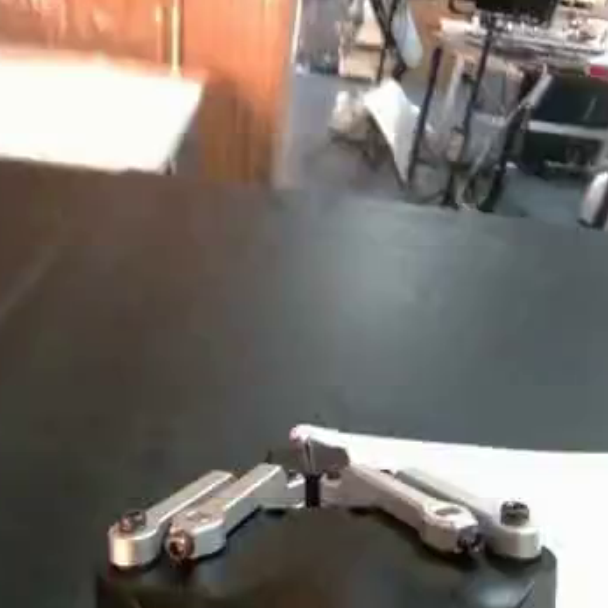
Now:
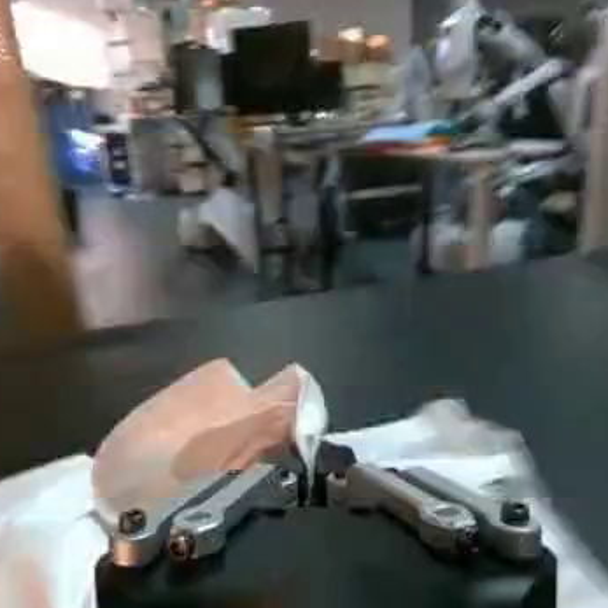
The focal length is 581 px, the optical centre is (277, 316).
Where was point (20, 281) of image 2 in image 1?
[217, 120]
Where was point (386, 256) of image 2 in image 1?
[547, 201]
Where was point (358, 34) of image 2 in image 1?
out of view
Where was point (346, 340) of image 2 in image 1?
out of view
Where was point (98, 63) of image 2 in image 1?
out of view
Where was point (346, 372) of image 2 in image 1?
out of view
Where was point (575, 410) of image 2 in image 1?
out of view
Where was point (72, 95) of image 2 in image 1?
out of view
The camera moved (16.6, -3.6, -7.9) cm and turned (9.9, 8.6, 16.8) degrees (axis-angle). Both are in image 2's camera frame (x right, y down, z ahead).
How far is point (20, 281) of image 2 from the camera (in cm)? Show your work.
In image 1: (217, 120)
Lens distortion: small
With the camera's turn undone = (217, 120) rotated by (-9.9, -8.6, -16.8) degrees = (92, 259)
Disparity in x = 92 - 20 = 72 px
Pixels from centre = 92 - 277 = -185 px
Depth = (focal length * move right - pixels from centre * move ahead) / disparity = (581 * 16.6 - (-185) * (-7.9)) / 72 = (9644.6 - 1461.5) / 72 = 8183.1 / 72 = 113.7 cm
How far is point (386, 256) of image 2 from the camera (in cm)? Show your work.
In image 1: (547, 201)
Lens distortion: small
With the camera's turn undone = (547, 201) rotated by (-9.9, -8.6, -16.8) degrees = (416, 250)
Disparity in x = 416 - 386 = 30 px
Pixels from centre = 416 - 277 = 139 px
Depth = (focal length * move right - pixels from centre * move ahead) / disparity = (581 * 16.6 - 139 * (-7.9)) / 30 = (9644.6 - (-1098.1)) / 30 = 10742.7 / 30 = 358.1 cm
